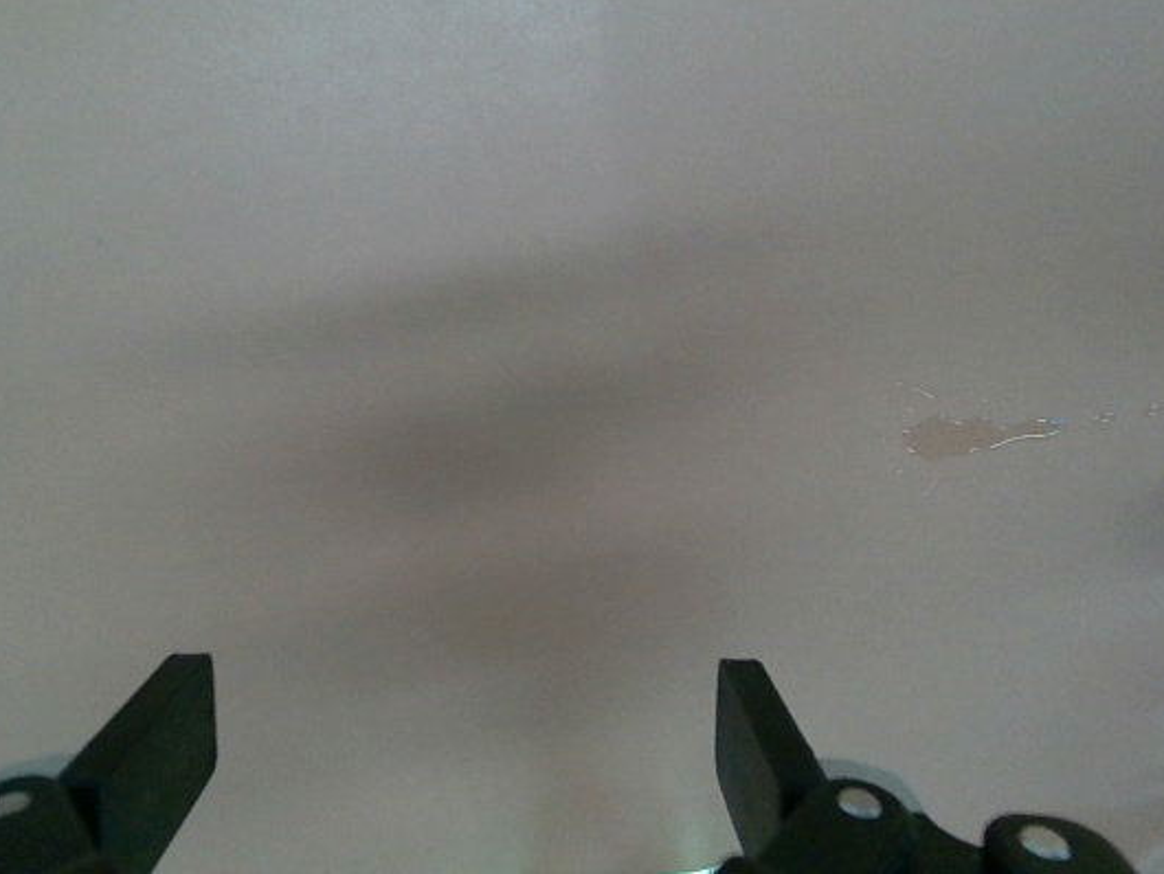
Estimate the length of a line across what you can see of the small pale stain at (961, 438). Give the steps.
Physical size: about 10.2 cm
Opposite edges: (903, 438), (1044, 438)
Size in the image = 1044 - 903 = 141 px
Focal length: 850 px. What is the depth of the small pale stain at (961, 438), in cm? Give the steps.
Distance from the camera = focal length * physical size / size in the image = 850 * 10.2 / 141 = 61.5 cm
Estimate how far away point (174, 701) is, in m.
0.133
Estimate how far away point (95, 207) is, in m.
0.501
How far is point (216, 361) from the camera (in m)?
0.531
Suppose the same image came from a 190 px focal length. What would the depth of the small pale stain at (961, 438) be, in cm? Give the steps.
Distance from the camera = focal length * physical size / size in the image = 190 * 10.2 / 141 = 13.7 cm
